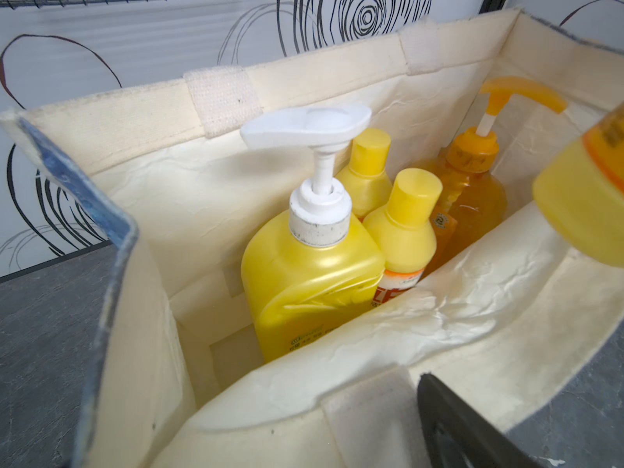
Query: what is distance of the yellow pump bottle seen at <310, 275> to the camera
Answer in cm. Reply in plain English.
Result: Looking through the camera, the yellow pump bottle seen at <310, 275> is about 14.9 cm away.
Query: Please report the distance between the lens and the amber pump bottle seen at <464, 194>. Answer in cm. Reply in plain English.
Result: In this image, the depth of the amber pump bottle seen at <464, 194> is roughly 25.0 cm.
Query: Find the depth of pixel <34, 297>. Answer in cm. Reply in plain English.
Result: Pixel <34, 297> lies at roughly 35.5 cm from the camera.
